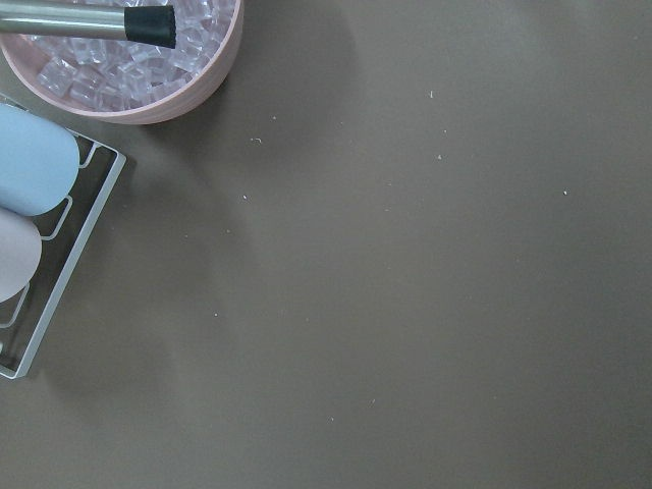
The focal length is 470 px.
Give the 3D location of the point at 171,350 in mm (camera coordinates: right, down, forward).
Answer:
(-139, 93, 425)

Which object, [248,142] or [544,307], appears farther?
[248,142]

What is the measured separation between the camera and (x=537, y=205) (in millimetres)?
416

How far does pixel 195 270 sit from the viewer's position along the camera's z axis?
431mm

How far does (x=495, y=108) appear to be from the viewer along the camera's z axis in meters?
0.427

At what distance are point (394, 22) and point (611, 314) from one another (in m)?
0.324

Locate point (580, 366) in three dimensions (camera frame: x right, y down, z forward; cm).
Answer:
(21.4, 10.1, 40.0)

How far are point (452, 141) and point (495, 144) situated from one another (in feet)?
0.124

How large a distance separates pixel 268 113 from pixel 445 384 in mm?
290

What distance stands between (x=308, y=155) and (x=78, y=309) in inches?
9.98

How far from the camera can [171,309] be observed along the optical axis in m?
0.429

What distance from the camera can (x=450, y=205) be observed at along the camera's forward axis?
42.1cm

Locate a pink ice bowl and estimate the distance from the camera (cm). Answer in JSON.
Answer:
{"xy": [122, 61], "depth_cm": 39.7}

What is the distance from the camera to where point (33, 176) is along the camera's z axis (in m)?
0.333

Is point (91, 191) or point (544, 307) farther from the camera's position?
point (91, 191)

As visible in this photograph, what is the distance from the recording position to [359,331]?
415mm

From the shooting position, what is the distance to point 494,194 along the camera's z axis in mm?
420
